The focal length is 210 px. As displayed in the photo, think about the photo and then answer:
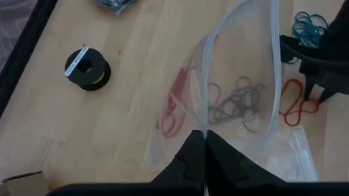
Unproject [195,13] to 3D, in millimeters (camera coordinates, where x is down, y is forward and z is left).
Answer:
(-170, 420, -43)

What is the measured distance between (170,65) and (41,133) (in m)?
0.252

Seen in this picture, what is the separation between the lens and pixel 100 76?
35.9 cm

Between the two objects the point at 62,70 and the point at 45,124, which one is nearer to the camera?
the point at 45,124

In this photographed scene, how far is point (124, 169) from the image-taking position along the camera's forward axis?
34.4cm

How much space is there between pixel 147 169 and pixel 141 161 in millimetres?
18

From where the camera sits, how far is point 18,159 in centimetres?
35.5

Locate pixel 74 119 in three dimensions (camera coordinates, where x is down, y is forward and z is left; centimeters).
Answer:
(3.7, 37.0, 17.3)

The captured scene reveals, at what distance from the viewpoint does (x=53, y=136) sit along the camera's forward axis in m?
0.364

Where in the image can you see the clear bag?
(242,68)

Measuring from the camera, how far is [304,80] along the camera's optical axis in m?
0.374

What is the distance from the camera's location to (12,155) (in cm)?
35.8

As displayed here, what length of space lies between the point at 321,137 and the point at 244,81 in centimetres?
16.4

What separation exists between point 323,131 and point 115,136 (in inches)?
14.19

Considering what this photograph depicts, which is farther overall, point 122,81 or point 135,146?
point 122,81

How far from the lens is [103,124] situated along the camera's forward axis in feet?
1.200

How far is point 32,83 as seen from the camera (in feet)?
1.285

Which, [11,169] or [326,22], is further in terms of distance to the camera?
[326,22]
